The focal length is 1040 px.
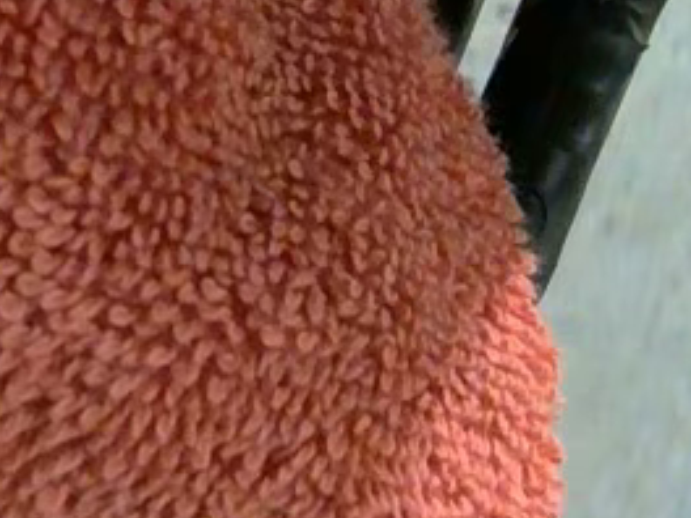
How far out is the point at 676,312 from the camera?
503 mm

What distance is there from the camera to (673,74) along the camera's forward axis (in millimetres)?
544

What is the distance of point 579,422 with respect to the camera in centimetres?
48.3

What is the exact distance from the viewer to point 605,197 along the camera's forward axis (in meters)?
0.521

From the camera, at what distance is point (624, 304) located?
0.502 meters

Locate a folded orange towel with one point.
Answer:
(14, 307)

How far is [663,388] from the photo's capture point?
49.0 centimetres

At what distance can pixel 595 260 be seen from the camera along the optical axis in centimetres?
51.0
